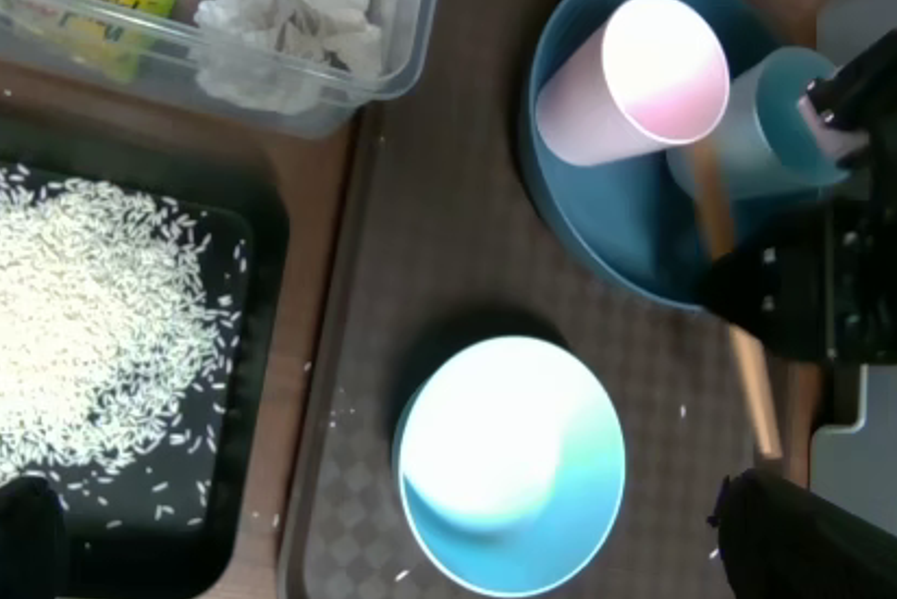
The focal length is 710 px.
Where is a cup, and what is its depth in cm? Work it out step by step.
Location: (601, 99)
Opposite edges: (585, 41), (686, 143)
Apparent size = √((686 - 585)² + (143 - 41)²) = 144 px
True size ≈ 7.2 cm
Distance from the camera = focal length · true size / apparent size = 710 · 7.2 / 144 = 35.5 cm
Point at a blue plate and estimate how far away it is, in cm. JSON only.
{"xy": [615, 208], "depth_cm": 42.2}
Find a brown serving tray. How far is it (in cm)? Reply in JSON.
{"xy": [456, 275], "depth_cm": 38.7}
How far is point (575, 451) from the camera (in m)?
0.366
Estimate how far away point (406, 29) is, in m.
0.306
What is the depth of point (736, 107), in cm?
37.4
